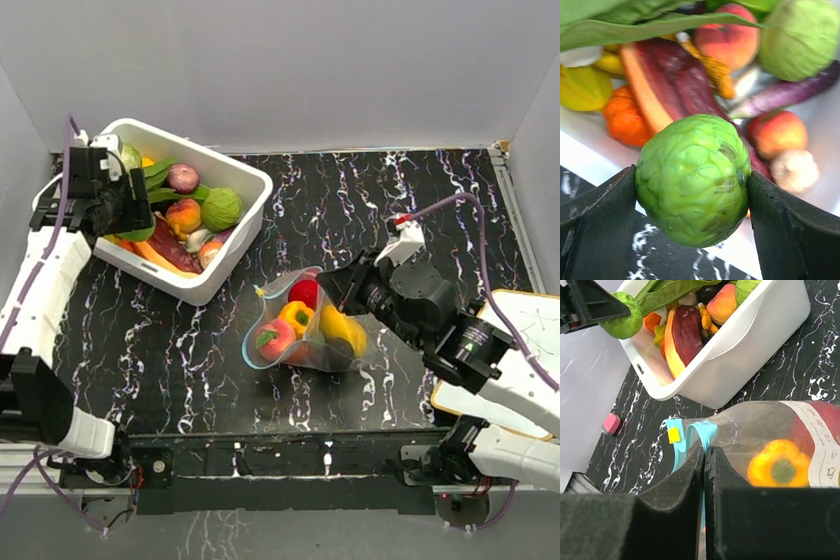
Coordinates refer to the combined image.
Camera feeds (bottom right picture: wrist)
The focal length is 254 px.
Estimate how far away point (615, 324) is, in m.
0.411
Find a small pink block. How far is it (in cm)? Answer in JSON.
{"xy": [611, 424], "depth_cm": 67.7}
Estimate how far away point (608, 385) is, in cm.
75.7
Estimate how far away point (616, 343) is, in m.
0.750
